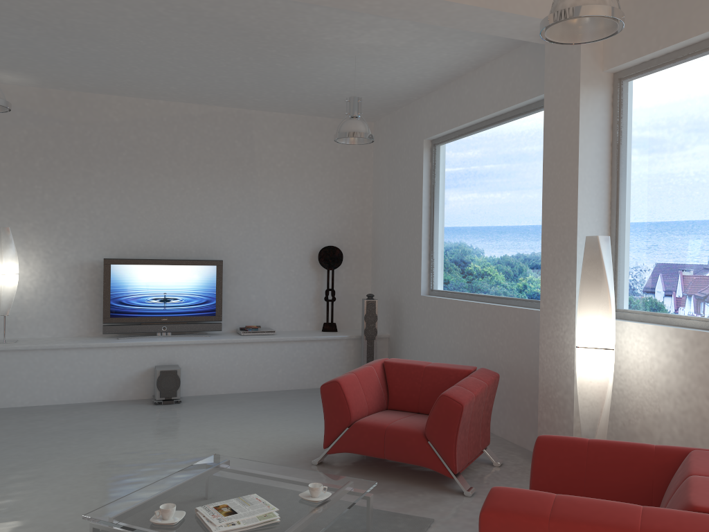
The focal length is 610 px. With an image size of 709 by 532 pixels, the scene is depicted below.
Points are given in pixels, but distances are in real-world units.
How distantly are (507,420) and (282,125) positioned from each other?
470 centimetres

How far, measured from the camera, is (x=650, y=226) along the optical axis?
13.9 ft

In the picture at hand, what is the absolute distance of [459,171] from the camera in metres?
6.60

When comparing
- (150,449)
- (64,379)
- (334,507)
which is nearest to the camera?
(334,507)

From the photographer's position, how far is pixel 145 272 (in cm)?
721

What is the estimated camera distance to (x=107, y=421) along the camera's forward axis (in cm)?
593

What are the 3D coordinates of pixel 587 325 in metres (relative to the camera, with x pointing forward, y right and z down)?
(3.97, 1.51, 0.39)

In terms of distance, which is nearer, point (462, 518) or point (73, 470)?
point (462, 518)

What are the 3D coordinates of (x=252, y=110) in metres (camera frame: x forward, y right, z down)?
(7.88, -1.31, -1.99)

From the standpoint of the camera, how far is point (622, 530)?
2.16m

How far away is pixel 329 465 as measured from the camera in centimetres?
477

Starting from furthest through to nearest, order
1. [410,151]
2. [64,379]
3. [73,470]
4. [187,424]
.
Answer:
1. [410,151]
2. [64,379]
3. [187,424]
4. [73,470]

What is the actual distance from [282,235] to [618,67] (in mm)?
4740

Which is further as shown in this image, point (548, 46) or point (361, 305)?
point (361, 305)

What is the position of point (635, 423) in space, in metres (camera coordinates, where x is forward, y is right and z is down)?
(4.16, 1.91, 1.07)

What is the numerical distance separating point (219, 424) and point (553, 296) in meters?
3.33

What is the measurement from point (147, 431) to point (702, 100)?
16.8ft

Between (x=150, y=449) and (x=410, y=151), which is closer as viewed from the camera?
(x=150, y=449)

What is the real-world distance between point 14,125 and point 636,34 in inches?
250

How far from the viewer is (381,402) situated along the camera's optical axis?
16.5 feet

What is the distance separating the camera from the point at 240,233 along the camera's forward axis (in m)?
7.85

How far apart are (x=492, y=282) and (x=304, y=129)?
11.6 ft

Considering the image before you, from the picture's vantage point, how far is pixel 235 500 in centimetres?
322
